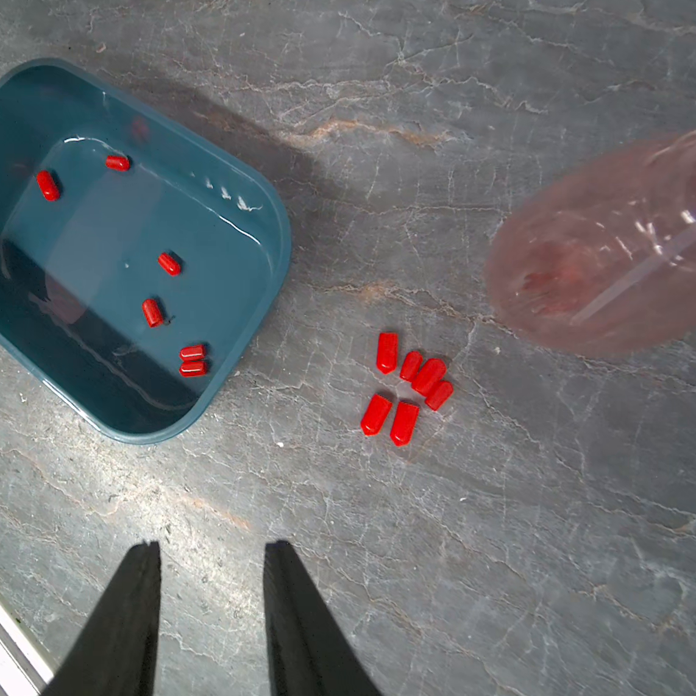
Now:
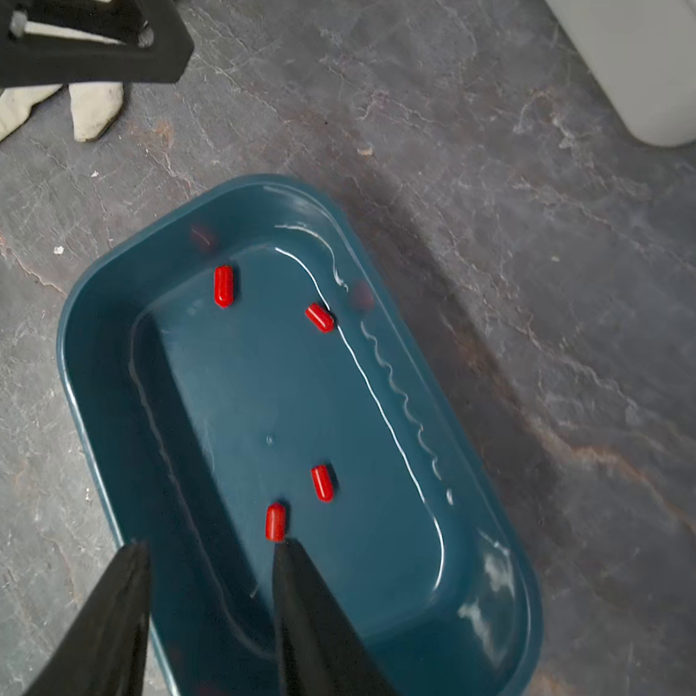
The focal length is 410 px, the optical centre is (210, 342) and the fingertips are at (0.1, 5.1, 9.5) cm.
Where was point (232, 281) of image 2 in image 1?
[53, 181]
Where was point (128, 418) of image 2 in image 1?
[25, 317]
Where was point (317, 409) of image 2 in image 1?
[146, 222]
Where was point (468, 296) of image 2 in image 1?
[204, 89]
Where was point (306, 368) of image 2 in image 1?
[127, 202]
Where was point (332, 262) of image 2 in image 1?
[108, 123]
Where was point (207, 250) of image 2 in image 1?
[25, 172]
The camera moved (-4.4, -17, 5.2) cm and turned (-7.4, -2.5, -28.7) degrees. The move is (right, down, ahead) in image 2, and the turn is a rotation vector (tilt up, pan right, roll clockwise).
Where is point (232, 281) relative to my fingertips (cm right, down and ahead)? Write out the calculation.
Match in image 1: (53, 181)
Lens distortion: small
Without the rotation = (53, 181) rotated by (7.4, 2.5, 28.7) degrees = (177, 64)
Disparity in y = 64 - 281 = -217 px
Pixels from centre = 64 - 342 = -278 px
Depth = (focal length * move down - pixels from centre * move ahead) / disparity = (410 * (-17) - (-278) * 5.2) / (-217) = (-6970 - (-1445.6)) / (-217) = -5524.4 / (-217) = 25.5 cm
Right of the camera ~ 1.3 cm
Down from the camera ~ -3.5 cm
Offset = (right, down, depth) - fingertips = (1.3, -3.5, 25.5) - (0.1, 5.1, 9.5) = (1.2, -8.6, 16.0) cm
Between the fingers? no
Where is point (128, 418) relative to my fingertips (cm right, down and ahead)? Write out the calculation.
Match in image 1: (25, 317)
Lens distortion: small
Without the rotation = (25, 317) rotated by (7.4, 2.5, 28.7) degrees = (88, 183)
Disparity in y = 183 - 418 = -235 px
Pixels from centre = 183 - 342 = -159 px
Depth = (focal length * move down - pixels from centre * move ahead) / disparity = (410 * (-17) - (-159) * 5.2) / (-235) = (-6970 - (-826.8)) / (-235) = -6143.2 / (-235) = 26.1 cm
Right of the camera ~ -5.3 cm
Down from the camera ~ 4.5 cm
Offset = (right, down, depth) - fingertips = (-5.3, 4.5, 26.1) - (0.1, 5.1, 9.5) = (-5.4, -0.6, 16.6) cm
Between the fingers? no
